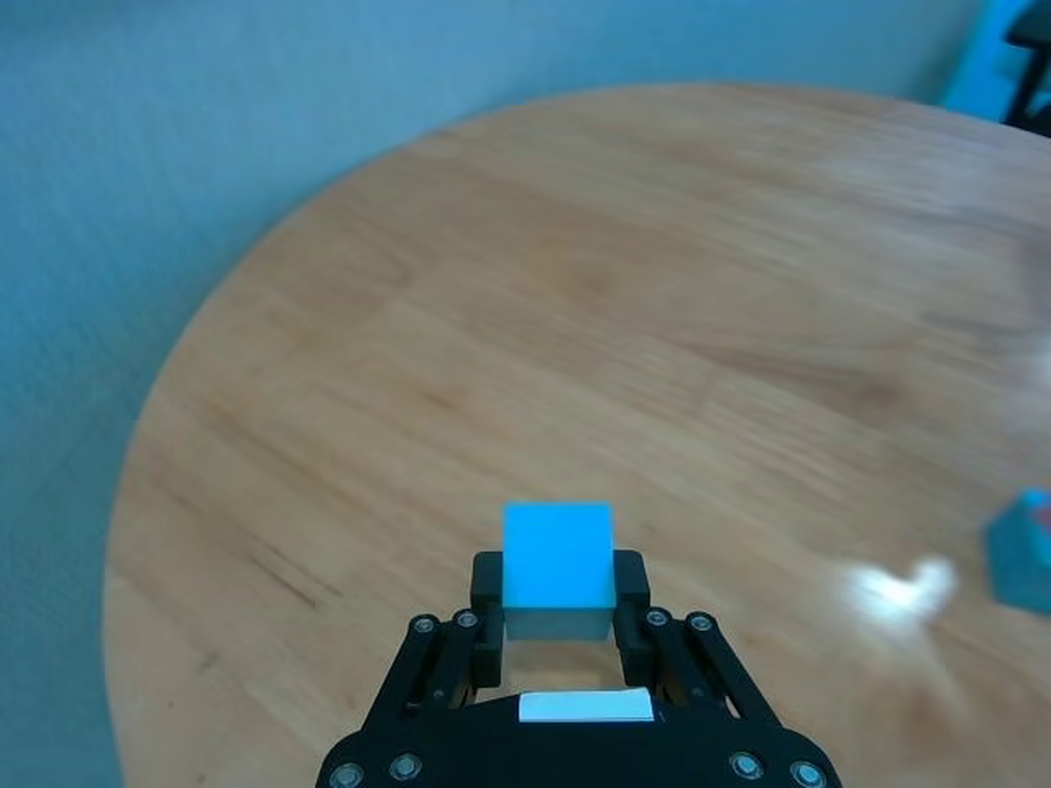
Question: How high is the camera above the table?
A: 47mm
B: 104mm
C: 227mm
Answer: C

